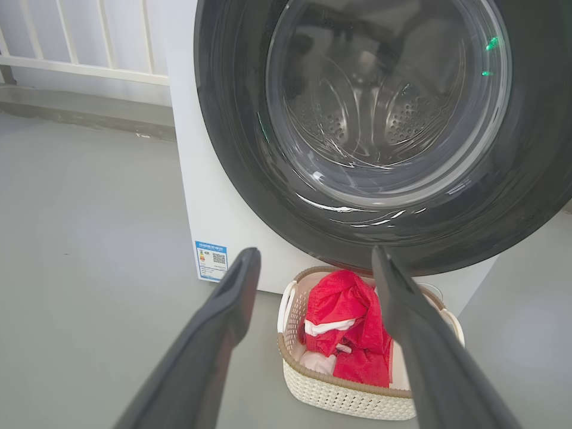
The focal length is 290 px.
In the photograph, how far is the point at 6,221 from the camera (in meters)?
0.893

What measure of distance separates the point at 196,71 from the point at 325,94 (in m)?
0.190

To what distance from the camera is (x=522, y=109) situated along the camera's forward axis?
32.2cm

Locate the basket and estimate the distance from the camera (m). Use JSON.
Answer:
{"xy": [344, 395], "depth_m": 0.417}

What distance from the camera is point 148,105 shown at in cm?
146.6

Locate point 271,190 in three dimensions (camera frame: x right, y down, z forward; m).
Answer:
(-0.022, -0.038, 0.477)

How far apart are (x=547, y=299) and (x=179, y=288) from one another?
0.959m

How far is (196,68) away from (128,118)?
1110 millimetres

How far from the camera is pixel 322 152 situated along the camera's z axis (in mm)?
482

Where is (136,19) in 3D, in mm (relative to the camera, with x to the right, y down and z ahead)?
(-601, -785, 1183)

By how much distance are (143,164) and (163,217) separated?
380mm

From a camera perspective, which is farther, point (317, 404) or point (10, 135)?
point (10, 135)

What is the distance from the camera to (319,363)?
1.629 feet

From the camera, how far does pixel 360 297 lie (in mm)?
479

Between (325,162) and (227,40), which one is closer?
(227,40)

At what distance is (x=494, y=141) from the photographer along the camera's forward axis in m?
0.356

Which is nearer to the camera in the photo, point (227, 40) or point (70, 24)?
point (227, 40)

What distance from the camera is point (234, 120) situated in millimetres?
431
